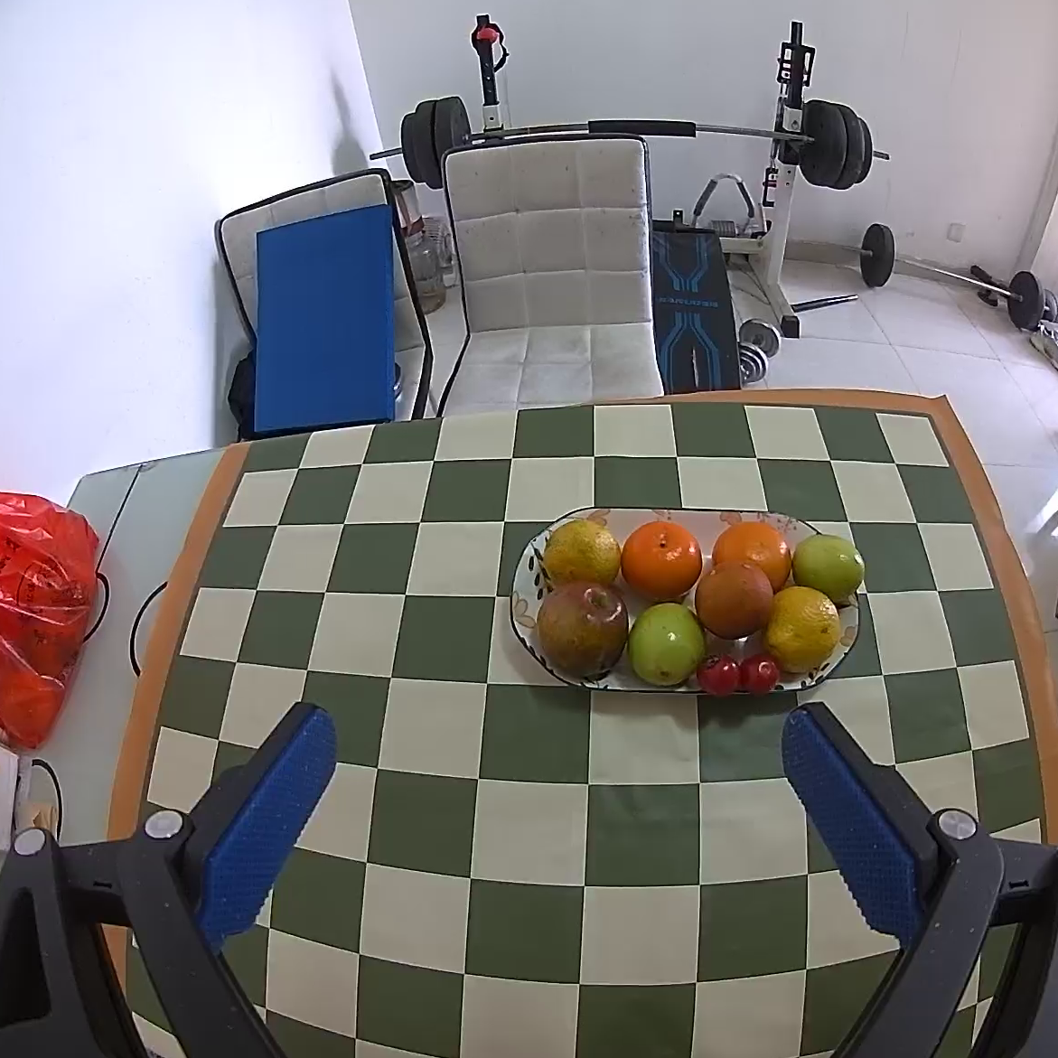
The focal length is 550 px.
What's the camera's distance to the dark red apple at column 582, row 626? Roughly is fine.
Roughly 36 centimetres.
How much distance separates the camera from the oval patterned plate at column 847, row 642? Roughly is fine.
Roughly 38 centimetres.
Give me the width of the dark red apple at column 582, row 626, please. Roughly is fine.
Roughly 6 centimetres.
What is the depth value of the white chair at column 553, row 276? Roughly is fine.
Roughly 105 centimetres.
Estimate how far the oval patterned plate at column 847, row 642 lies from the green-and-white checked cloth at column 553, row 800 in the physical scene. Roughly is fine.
Roughly 25 centimetres.
